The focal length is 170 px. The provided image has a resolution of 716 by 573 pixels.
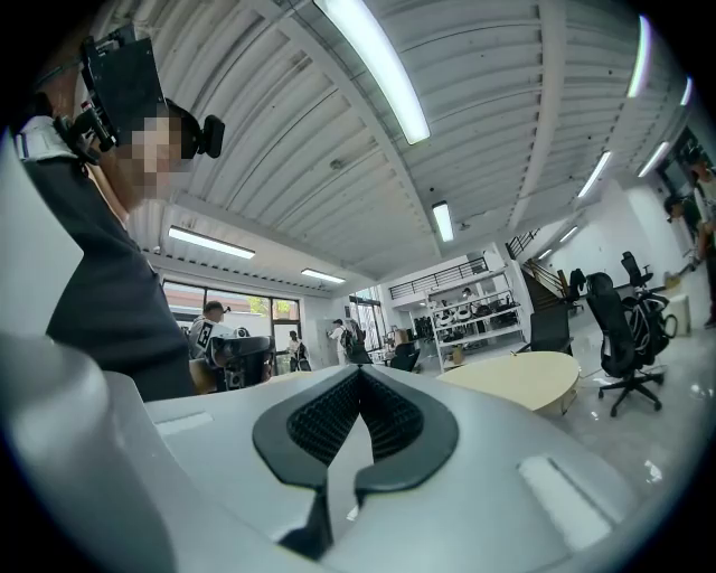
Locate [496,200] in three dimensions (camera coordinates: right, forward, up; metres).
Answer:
(2.479, 2.412, 1.488)

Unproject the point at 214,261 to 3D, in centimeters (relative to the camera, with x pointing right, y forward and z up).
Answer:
(-288.5, 270.6, 41.3)

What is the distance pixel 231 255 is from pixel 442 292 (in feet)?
15.06

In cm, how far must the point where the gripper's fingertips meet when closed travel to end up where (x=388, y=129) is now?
188.6

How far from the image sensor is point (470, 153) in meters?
1.52

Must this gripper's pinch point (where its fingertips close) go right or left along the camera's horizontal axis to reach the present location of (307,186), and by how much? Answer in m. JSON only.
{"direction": "left", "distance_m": 0.614}

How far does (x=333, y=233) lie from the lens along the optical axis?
2.76 metres

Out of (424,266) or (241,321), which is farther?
(424,266)

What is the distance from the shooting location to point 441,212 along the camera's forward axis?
6.590 ft

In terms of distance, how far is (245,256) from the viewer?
221.1 centimetres

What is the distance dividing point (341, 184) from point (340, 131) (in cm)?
64.0

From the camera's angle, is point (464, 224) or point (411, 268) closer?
point (464, 224)

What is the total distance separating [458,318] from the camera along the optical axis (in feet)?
11.09

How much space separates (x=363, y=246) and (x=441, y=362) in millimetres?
3031

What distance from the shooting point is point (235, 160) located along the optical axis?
1.20 meters

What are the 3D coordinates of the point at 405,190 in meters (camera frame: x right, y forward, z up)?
(0.611, 2.084, 1.240)

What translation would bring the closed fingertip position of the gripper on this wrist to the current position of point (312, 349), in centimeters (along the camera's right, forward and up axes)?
(-131.1, 427.6, -181.3)

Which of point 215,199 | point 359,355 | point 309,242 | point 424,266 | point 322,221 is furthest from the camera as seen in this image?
point 424,266

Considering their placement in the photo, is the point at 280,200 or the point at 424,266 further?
the point at 424,266

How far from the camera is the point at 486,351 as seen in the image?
3.18 metres

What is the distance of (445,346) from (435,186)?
348.9 cm

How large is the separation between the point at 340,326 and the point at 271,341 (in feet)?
15.13

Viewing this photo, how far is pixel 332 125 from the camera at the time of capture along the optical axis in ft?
3.78

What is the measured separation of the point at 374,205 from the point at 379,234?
0.81 meters

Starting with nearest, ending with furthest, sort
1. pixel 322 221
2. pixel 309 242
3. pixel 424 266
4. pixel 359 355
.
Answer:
pixel 322 221, pixel 309 242, pixel 359 355, pixel 424 266

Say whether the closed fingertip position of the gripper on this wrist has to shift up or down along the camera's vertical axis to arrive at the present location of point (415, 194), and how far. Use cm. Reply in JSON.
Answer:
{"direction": "up", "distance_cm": 113.9}

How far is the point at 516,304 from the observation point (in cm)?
271.5
